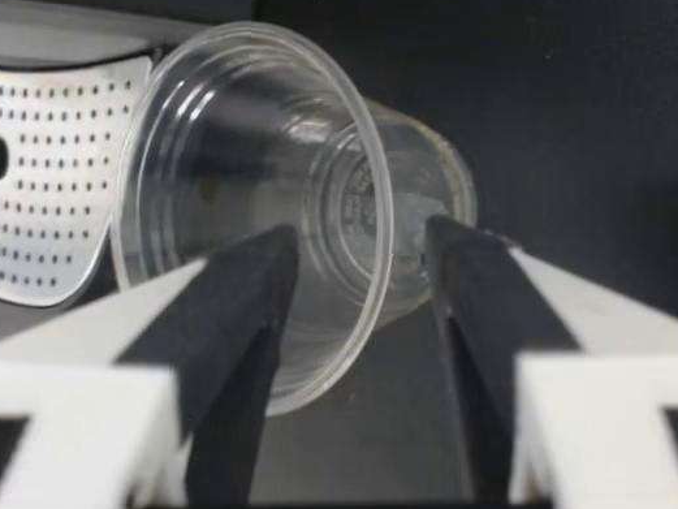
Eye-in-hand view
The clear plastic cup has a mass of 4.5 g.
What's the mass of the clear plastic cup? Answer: 4.5 g
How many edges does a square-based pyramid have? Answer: A square-based pyramid has eight edges.
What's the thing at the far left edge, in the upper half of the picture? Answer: It's a silver-grey plate with rows of small holes, like a drip tray.
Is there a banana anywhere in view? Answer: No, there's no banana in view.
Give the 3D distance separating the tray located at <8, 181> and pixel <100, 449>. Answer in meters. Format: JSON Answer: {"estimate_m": 0.299}
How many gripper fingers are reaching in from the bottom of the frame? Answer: Two gripper fingers are reaching in.
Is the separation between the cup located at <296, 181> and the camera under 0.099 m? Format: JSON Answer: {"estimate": false}
